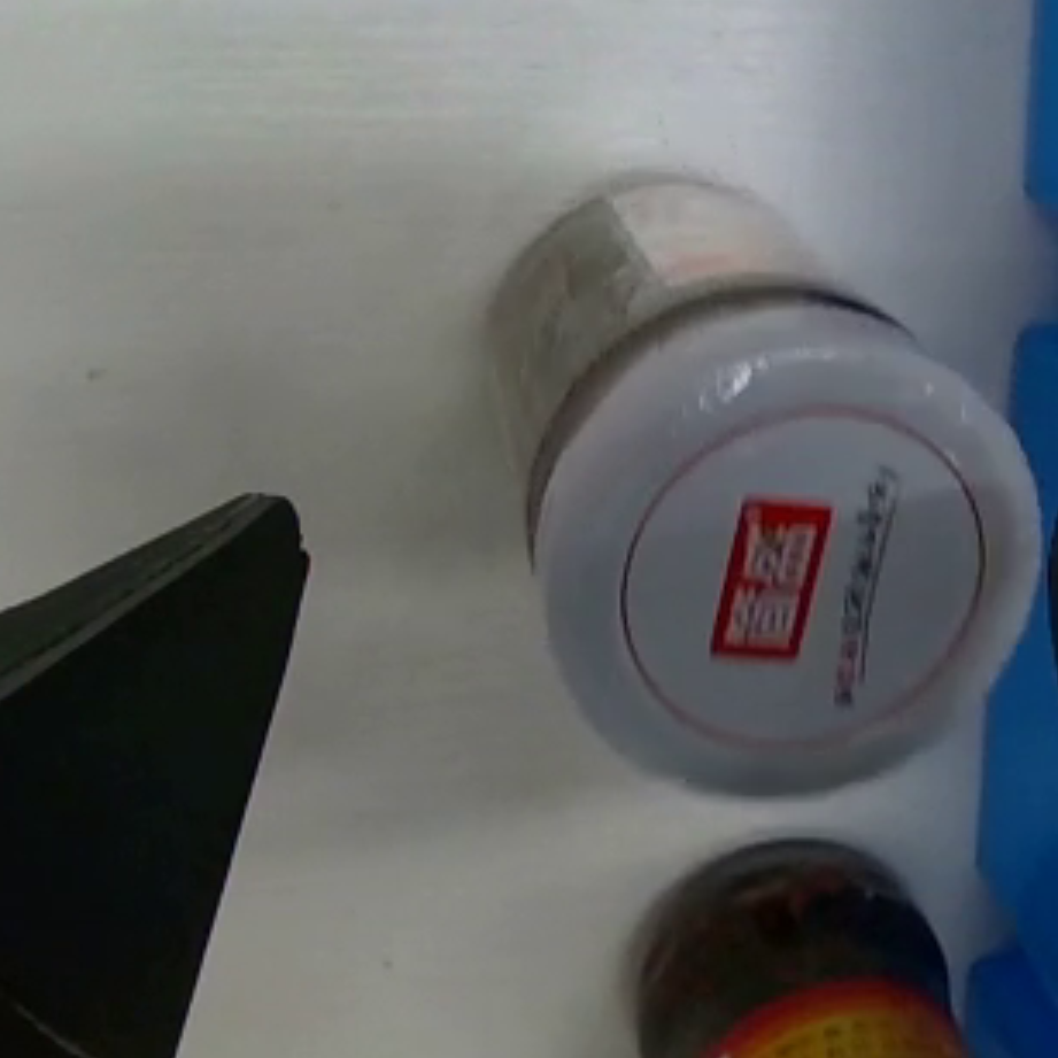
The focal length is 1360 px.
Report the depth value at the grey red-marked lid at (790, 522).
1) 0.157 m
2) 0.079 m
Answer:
1
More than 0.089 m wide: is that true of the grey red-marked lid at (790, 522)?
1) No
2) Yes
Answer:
1
